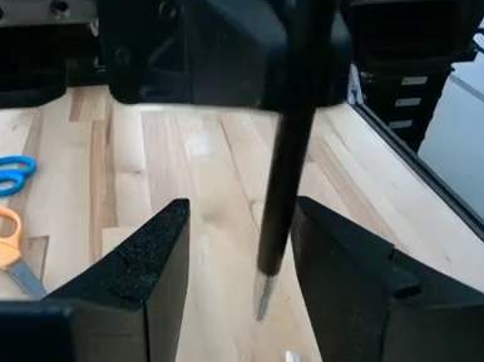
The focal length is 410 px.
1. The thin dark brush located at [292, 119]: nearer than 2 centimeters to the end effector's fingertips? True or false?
False
